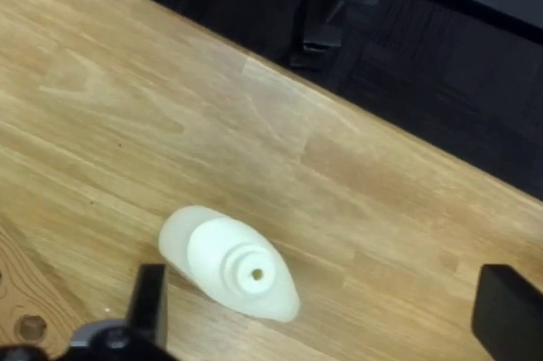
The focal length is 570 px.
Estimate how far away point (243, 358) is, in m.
0.276
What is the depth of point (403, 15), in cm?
107.7
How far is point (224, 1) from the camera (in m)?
1.015
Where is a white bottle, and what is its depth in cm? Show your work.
Position in the image: (219, 253)
Opposite edges: (208, 296), (259, 233)
Apparent span = sqrt((259 - 208)^2 + (296 - 233)^2) = 81 px
Physical span: about 2.8 cm
Depth = focal length * physical span / apparent span = 570 * 2.8 / 81 = 19.7 cm
